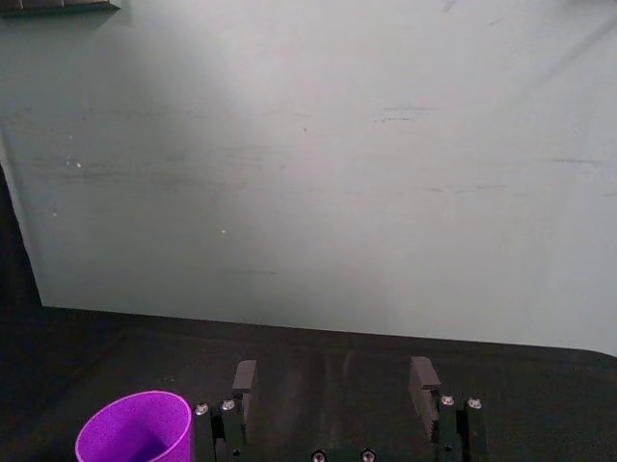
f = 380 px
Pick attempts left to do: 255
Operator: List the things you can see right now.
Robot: I see a purple cup, two gripper jaws, a pale grey surface, a black surface and part of a dark object in a top corner.
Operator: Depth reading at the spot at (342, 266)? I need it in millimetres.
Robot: roughly 777 millimeters
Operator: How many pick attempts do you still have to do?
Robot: 255 pick attempts
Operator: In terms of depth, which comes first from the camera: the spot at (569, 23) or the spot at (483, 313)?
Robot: the spot at (569, 23)
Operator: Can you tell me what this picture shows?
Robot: It shows a purple cup-like container beside my gripper's dark jaws, with a scuffed pale grey surface beyond them.
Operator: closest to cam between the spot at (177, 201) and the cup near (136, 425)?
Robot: the cup near (136, 425)
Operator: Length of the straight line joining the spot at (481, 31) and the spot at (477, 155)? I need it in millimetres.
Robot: roughly 203 millimeters
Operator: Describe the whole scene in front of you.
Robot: A large pale grey surface with scuffs and dark streaks fills most of the view, with a black area along the bottom. My two dark gripper jaws are open at the lower edge, and a bright purple cup stands to their left. Part of a dark object shows in the top left corner.
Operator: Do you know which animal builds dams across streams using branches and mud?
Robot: Beavers build dams from branches and mud.
